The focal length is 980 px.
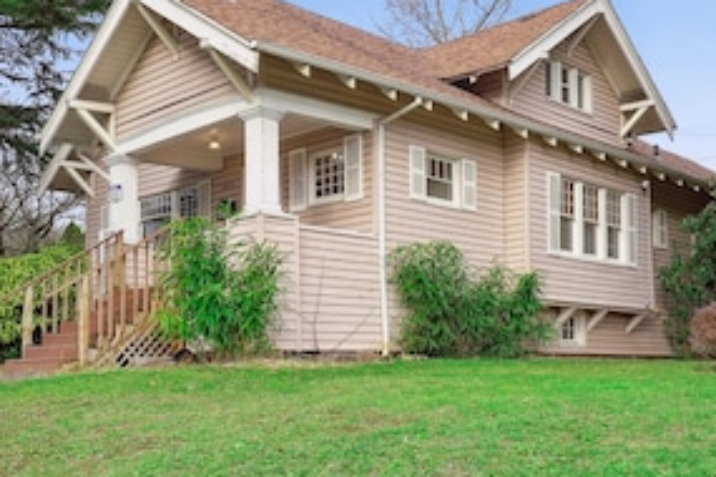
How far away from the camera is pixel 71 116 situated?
16785 millimetres

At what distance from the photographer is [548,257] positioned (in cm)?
1650

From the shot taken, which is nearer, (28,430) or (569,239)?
(28,430)

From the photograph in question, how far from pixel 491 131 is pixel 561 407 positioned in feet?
28.6

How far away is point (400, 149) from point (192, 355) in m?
4.29

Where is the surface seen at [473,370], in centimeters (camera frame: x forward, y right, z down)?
(1174, 136, 156)

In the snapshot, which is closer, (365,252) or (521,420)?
(521,420)

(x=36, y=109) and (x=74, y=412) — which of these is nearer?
(x=74, y=412)

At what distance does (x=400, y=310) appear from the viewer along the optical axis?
14.0m

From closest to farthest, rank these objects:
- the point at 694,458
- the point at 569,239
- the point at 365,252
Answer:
the point at 694,458, the point at 365,252, the point at 569,239

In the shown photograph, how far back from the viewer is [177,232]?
1224cm

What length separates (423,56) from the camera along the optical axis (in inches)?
737

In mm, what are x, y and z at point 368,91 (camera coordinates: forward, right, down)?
(13866, 133, -2080)

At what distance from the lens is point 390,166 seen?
46.4ft

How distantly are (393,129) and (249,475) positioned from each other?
855cm

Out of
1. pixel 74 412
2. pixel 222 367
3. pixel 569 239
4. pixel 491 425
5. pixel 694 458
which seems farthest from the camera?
pixel 569 239

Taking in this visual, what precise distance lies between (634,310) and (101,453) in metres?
13.5

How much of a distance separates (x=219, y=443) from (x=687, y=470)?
331 cm

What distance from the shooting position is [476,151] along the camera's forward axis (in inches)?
623

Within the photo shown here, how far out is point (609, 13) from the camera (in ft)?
59.2

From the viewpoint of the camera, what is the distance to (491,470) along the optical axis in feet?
19.7

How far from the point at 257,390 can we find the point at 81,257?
15.1ft

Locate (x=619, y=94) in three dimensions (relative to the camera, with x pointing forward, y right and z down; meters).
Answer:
(19.39, 5.10, -2.83)
